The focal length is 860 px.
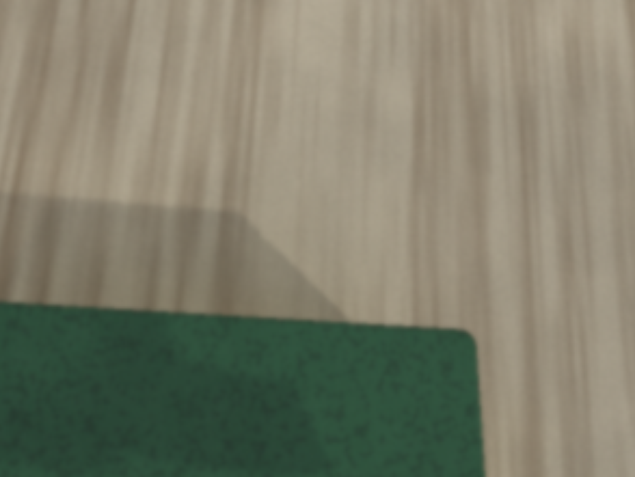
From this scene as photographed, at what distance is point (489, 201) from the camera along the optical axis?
0.662 ft

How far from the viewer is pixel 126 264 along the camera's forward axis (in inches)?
6.94

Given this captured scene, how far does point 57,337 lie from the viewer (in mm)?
132

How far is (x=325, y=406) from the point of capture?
139 millimetres

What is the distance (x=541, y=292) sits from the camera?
0.651ft
